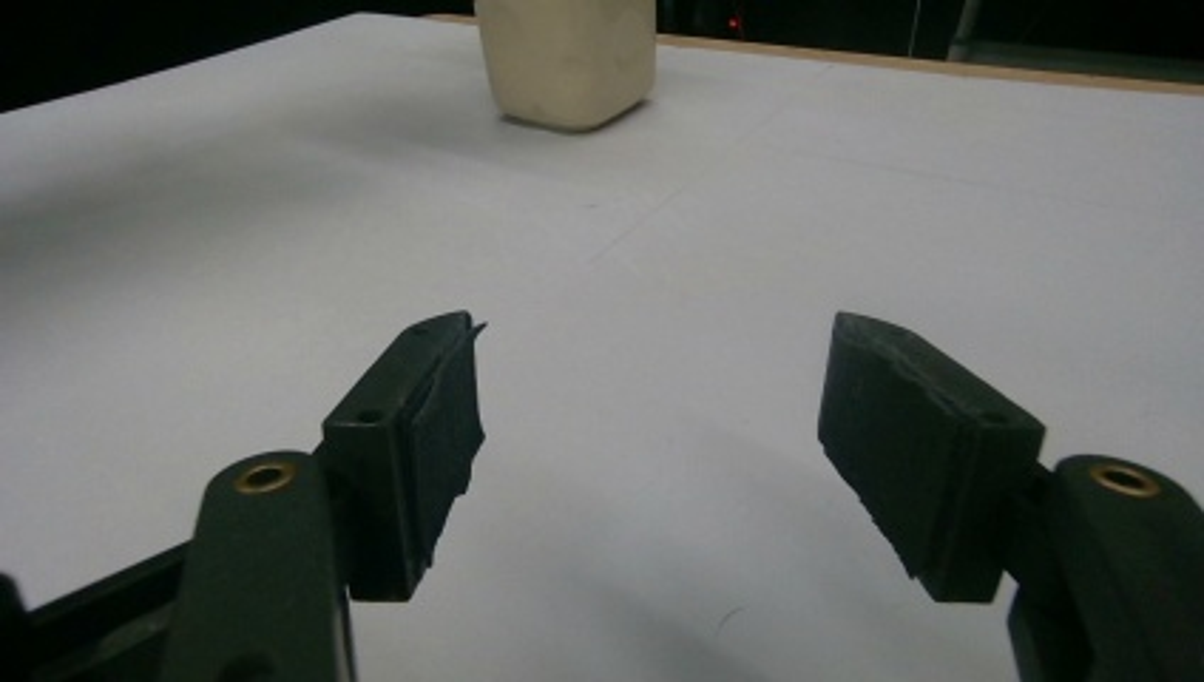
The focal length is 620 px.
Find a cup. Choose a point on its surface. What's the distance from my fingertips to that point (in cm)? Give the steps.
Where the fingertips would meet: pixel (649, 376), depth ≈ 11.2 cm
Cup: pixel (569, 63), depth ≈ 31.5 cm
Ahead = object depth − fingertip depth = 31.5 − 11.2 = 20.3 cm
Right of the fingertips ≈ -2.5 cm
Down from the fingertips ≈ -14.8 cm
Total distance = √(ahead² + right² + down²) = √(20.3² + (-2.5)² + (-14.8)²) = 25.2 cm
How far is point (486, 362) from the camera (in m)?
0.199
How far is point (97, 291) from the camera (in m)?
0.250
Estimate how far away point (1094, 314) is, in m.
0.196
